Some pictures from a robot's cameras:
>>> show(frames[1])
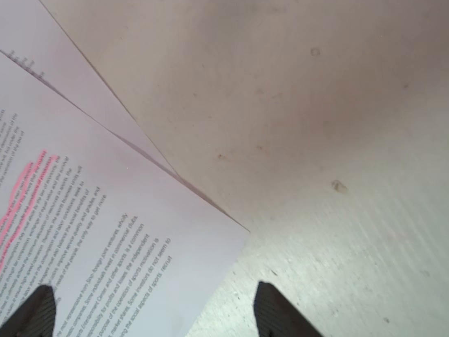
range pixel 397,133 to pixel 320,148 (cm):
4
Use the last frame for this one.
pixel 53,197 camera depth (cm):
19
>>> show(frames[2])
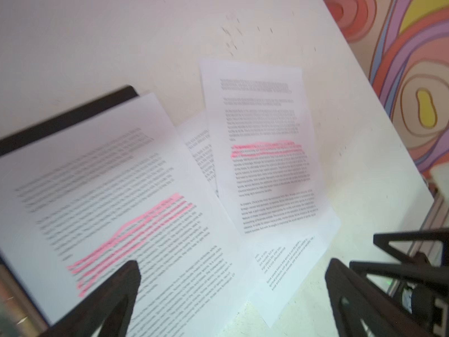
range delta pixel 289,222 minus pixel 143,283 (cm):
8
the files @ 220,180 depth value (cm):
28
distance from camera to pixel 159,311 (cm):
23
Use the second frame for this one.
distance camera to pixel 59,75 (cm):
24
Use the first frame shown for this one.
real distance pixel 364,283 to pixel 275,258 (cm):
4
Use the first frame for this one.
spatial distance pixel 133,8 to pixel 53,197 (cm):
14
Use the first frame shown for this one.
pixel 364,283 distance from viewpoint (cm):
18
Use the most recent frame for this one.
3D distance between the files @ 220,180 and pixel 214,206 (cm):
4
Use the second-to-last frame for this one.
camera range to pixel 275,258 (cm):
18
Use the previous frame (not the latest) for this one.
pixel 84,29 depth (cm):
17
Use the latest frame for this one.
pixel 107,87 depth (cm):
25
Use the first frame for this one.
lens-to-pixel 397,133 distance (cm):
17
